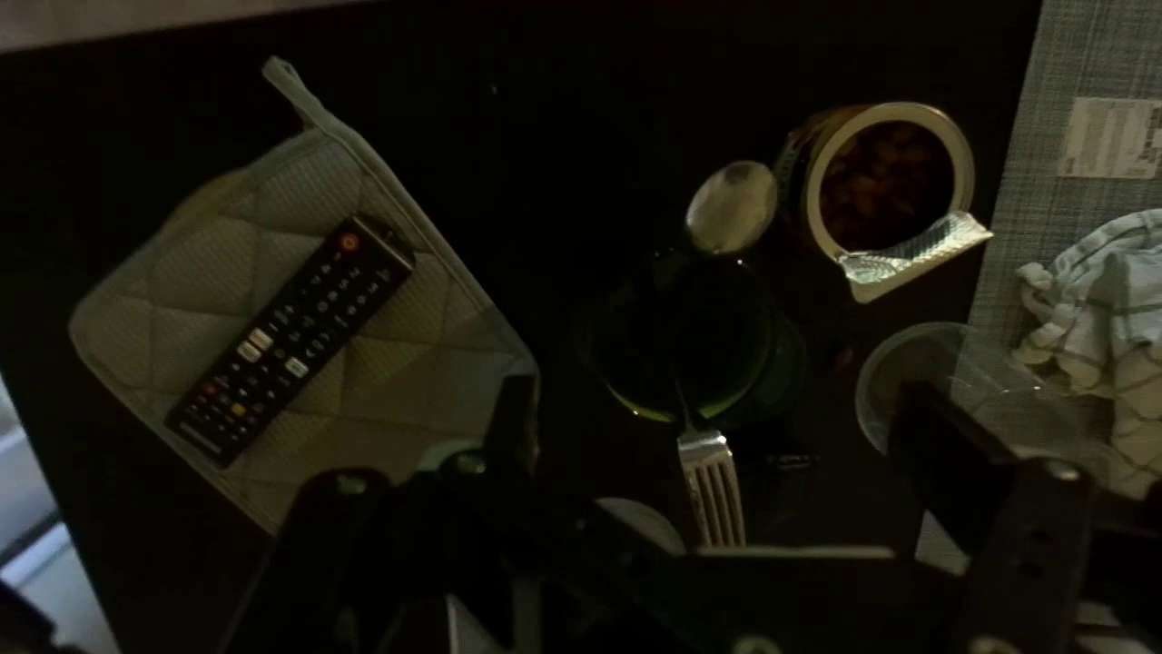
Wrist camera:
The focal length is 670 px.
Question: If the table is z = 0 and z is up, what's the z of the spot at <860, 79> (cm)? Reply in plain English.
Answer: It's 0.0 centimetres up.

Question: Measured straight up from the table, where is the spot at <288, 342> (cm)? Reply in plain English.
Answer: Its height is 3.6 centimetres.

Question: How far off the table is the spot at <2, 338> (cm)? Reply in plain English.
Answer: Its height is 0.0 centimetres.

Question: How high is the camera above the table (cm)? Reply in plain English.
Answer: The camera is at 38.5 centimetres.

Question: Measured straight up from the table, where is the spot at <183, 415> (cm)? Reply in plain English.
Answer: It's 3.4 centimetres up.

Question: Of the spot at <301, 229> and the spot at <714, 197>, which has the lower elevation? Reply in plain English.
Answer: The spot at <301, 229> is lower.

